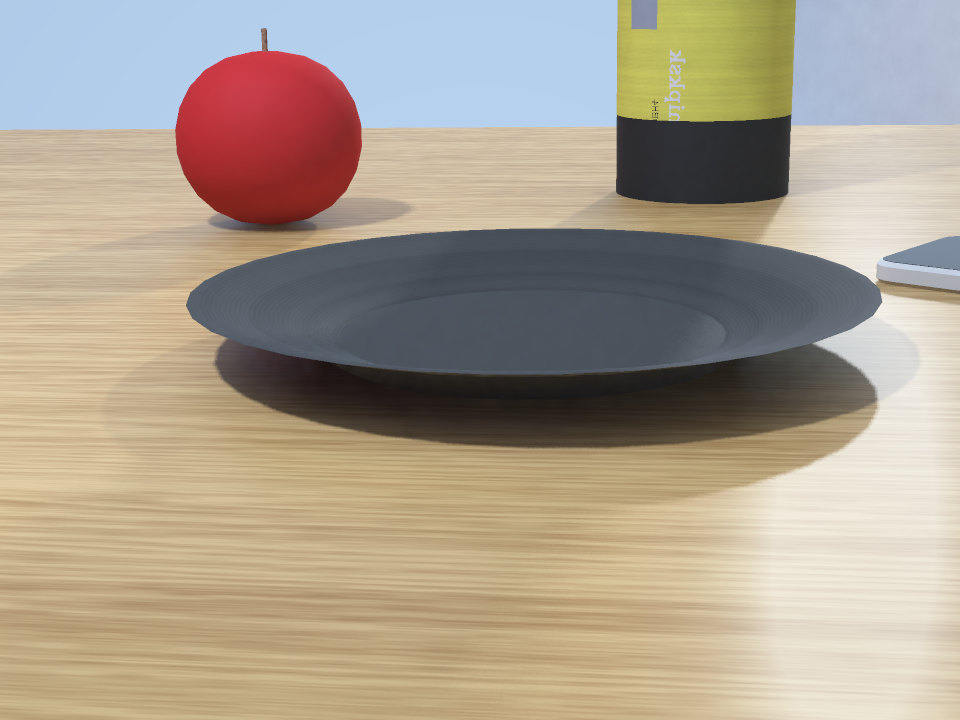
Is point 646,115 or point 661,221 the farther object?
point 646,115

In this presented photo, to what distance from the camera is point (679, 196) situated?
2.279ft

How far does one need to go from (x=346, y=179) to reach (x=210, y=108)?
0.224 ft

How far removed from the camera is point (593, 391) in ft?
1.21

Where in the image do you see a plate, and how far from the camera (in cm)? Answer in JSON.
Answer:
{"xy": [534, 308], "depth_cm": 45.8}

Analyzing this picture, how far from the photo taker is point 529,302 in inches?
18.37

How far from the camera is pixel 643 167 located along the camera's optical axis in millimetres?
703

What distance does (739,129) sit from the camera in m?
0.69

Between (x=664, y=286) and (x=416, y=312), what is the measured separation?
84 mm

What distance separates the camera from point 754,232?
0.61 meters

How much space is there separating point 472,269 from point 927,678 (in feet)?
0.97

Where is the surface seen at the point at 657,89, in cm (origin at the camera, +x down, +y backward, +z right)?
(-13.1, -68.8, 8.6)

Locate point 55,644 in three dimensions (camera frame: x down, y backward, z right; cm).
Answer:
(4.7, -23.7, -7.1)

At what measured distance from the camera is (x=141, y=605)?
0.25 m

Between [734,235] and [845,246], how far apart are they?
50 millimetres

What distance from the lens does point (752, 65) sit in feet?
2.23

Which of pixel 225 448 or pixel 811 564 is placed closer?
pixel 811 564

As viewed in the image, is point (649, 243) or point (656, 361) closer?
point (656, 361)
